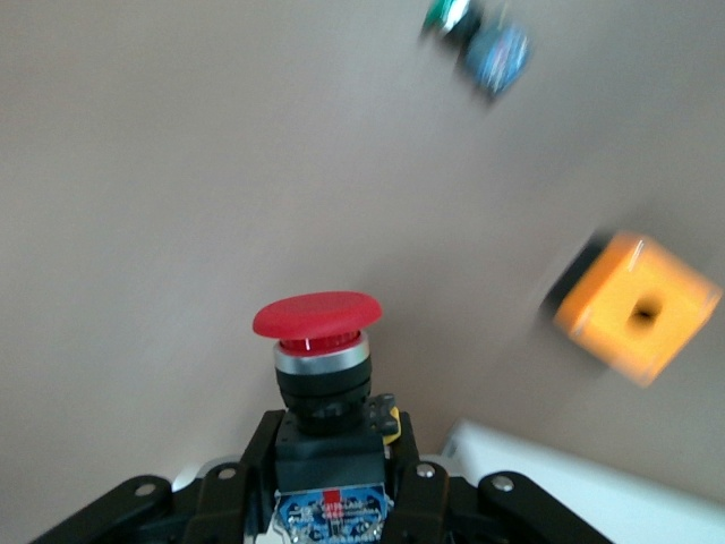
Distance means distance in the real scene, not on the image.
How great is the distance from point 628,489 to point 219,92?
50.6 centimetres

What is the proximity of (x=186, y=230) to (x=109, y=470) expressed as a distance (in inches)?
10.20

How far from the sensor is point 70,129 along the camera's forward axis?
0.355 metres

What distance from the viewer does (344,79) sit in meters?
0.342

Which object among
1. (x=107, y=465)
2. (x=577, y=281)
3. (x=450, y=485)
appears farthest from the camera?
(x=107, y=465)

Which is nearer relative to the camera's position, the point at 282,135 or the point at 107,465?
the point at 282,135

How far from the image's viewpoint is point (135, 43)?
33.9 centimetres

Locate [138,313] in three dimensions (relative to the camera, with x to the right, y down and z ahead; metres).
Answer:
(-0.203, 0.035, 0.390)

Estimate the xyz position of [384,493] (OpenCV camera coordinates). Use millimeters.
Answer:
(6, 67, 132)

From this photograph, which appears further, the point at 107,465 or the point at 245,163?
the point at 107,465

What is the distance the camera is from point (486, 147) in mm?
351

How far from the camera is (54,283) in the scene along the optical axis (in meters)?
0.386

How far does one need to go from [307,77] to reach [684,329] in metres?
0.342

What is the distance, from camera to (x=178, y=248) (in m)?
0.376

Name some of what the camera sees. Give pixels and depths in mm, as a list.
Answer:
- red cap (317, 317): 131 mm

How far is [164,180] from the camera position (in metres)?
0.363

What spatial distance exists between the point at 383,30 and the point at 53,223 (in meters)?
0.319

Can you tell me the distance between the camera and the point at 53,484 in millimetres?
434
